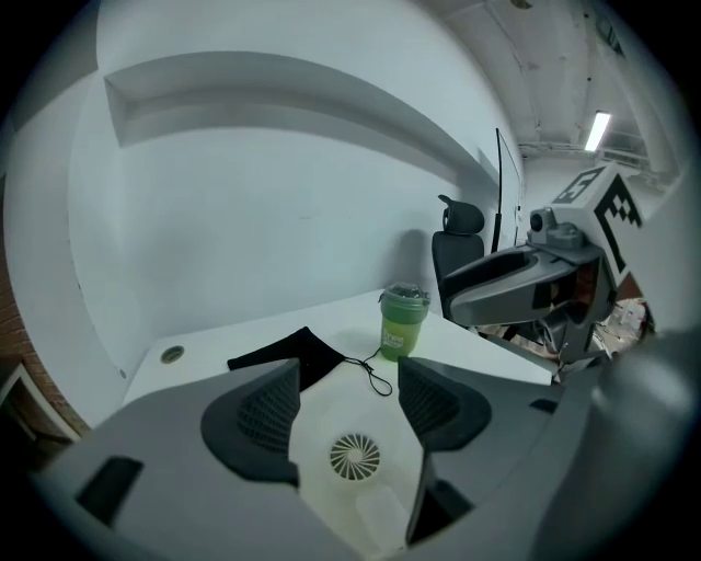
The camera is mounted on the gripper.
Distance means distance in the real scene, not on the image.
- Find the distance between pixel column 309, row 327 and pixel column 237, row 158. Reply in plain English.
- Straight-line distance, pixel column 309, row 327 to pixel column 237, row 158: 20.3 inches.
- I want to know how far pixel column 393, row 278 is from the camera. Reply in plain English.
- Looking through the camera, pixel column 393, row 278 is about 31.8 inches away.
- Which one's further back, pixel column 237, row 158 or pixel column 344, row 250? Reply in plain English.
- Looking at pixel column 237, row 158 and pixel column 344, row 250, the one further back is pixel column 344, row 250.
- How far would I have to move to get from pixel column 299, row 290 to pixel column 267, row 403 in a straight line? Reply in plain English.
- Pixel column 267, row 403 lies at a distance from pixel column 299, row 290 of about 20.5 inches.
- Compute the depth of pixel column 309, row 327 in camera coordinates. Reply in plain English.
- The range from the camera to pixel column 309, row 327 is 16.6 inches.
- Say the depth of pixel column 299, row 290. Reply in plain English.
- The z-distance from the camera to pixel column 299, row 290 is 22.0 inches.
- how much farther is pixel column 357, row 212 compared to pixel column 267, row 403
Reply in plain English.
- Subtracting the depth of pixel column 267, row 403 from that of pixel column 357, row 212 gives 21.4 inches.
